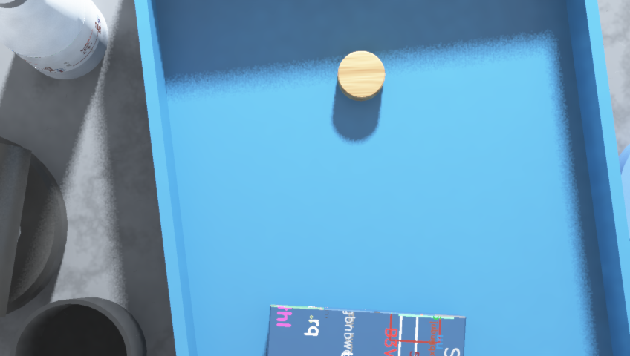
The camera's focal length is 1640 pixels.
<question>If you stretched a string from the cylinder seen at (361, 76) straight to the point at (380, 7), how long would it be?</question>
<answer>About 5.7 centimetres</answer>
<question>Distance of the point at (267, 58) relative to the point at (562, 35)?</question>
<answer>About 20.6 centimetres</answer>
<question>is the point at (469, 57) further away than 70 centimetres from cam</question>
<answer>Yes</answer>
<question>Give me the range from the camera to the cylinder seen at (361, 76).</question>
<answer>About 112.1 centimetres</answer>
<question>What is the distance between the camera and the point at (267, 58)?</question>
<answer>About 114.2 centimetres</answer>
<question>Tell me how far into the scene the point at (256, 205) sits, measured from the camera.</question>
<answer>About 113.6 centimetres</answer>
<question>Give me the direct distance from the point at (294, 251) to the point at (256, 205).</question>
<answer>About 4.1 centimetres</answer>
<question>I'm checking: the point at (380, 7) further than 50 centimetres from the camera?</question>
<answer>Yes</answer>
